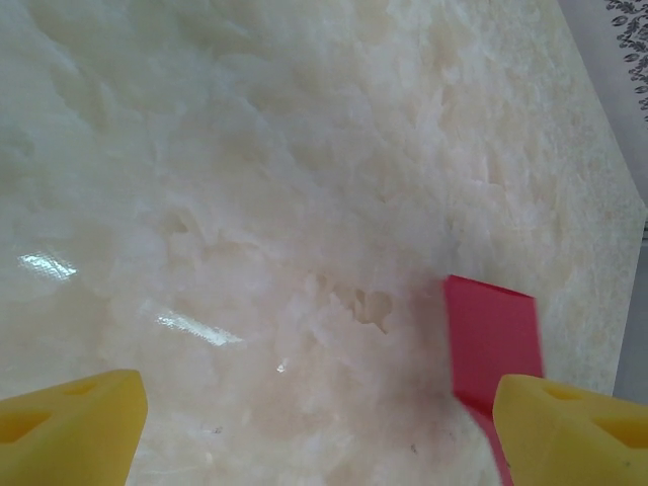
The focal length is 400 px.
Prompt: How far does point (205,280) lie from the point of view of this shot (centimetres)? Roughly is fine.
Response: About 20 cm.

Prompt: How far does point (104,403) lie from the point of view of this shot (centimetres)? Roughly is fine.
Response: About 8 cm.

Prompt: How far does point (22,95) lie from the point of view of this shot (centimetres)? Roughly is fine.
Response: About 15 cm.

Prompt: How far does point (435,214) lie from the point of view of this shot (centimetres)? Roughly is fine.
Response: About 32 cm.

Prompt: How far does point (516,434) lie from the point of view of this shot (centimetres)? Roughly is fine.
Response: About 8 cm.

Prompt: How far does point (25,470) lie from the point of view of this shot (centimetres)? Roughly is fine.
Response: About 6 cm.

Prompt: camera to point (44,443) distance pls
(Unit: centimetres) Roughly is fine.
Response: About 6 cm.

